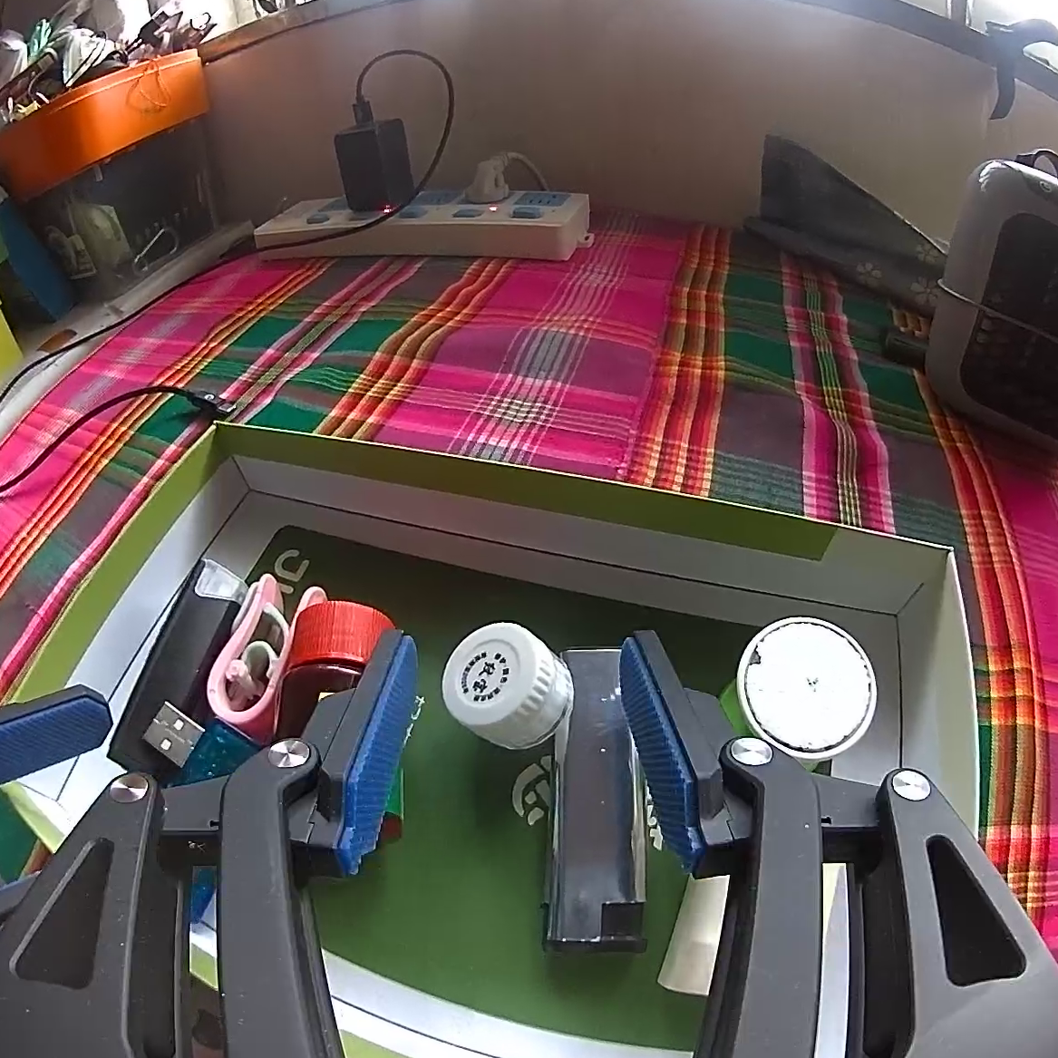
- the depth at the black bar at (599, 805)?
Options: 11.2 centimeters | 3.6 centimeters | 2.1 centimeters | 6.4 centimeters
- 11.2 centimeters
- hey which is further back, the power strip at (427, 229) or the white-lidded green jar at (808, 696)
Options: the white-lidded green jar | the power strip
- the power strip
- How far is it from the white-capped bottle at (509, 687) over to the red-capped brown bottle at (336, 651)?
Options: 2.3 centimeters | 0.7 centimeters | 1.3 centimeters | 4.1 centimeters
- 4.1 centimeters
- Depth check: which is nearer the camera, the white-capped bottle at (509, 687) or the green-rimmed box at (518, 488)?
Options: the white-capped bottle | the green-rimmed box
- the white-capped bottle
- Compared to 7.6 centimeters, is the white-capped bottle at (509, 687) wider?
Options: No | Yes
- No
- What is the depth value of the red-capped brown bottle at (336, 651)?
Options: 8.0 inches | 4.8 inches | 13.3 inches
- 4.8 inches
